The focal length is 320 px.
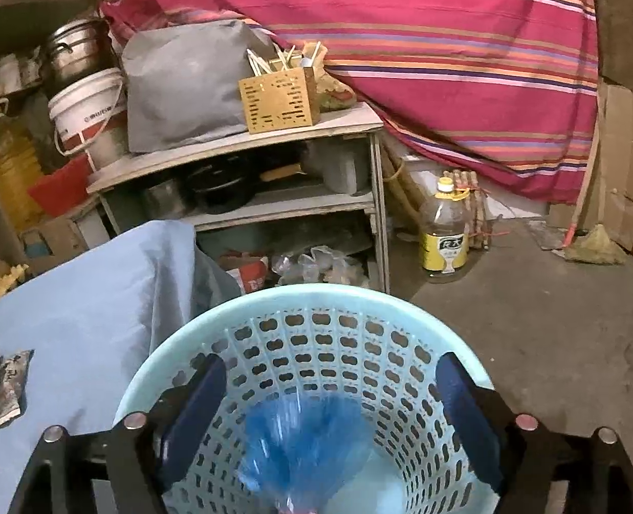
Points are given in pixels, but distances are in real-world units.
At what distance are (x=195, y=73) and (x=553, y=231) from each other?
1463mm

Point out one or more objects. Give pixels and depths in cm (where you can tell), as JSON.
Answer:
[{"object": "basket", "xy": [307, 295], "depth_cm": 26.6}, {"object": "blue bag", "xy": [307, 446]}]

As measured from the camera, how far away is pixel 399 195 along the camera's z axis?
990 mm

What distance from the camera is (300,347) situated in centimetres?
29.2

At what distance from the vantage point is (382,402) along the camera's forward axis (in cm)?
29.5

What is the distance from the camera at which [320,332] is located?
0.281 metres

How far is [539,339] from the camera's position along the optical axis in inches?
28.87

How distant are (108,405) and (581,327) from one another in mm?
1139

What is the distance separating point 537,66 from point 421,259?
0.845 metres

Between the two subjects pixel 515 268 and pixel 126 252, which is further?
pixel 515 268

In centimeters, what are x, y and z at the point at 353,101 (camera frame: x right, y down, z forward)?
(10.3, -44.8, 82.8)

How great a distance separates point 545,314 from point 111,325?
108.6 centimetres

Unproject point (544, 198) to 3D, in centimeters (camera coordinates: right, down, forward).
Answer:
(97.3, -26.8, 108.6)

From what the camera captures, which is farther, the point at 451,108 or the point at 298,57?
the point at 451,108

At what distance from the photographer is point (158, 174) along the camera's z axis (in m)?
0.847

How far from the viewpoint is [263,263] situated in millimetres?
973

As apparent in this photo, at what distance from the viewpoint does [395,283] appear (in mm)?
1028

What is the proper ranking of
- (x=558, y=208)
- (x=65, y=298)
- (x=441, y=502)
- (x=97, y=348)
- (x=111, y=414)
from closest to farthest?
(x=441, y=502) → (x=111, y=414) → (x=97, y=348) → (x=65, y=298) → (x=558, y=208)
